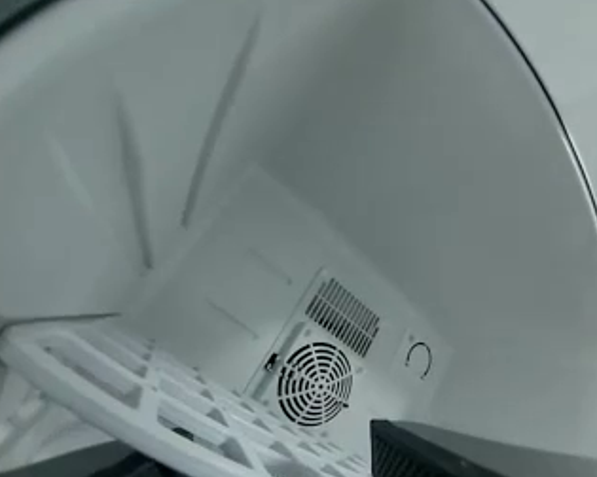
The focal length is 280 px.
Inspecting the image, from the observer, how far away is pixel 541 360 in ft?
0.779

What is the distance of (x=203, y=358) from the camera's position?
208 millimetres

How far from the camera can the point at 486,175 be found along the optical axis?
6.34 inches

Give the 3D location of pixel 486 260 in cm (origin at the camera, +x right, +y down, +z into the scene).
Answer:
(15.3, 1.4, 21.1)

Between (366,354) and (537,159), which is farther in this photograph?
(366,354)

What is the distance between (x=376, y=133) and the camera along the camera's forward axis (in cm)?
18.3

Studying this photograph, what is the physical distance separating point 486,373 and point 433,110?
0.982 feet

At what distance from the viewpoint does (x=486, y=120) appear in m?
0.138

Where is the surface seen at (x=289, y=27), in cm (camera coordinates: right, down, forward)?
(-0.2, -6.4, 7.8)

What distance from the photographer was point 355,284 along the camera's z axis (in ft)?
0.943

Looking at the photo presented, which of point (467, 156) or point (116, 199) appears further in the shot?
point (467, 156)

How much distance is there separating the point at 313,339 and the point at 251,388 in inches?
2.83

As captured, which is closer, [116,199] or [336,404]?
[116,199]

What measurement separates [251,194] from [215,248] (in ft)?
0.194

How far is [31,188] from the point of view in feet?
0.108

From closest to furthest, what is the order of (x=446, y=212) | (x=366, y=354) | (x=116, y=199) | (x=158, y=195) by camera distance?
(x=116, y=199), (x=158, y=195), (x=446, y=212), (x=366, y=354)

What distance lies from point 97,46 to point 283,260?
0.757 ft

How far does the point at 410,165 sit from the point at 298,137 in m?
0.085

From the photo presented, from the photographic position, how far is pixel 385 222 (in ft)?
0.797

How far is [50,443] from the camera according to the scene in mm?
124

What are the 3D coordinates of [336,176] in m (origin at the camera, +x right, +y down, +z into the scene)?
(0.031, -0.050, 0.232)

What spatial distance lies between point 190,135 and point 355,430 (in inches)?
11.79

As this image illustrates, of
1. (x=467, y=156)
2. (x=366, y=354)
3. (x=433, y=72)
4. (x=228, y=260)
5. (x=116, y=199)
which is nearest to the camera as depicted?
(x=116, y=199)
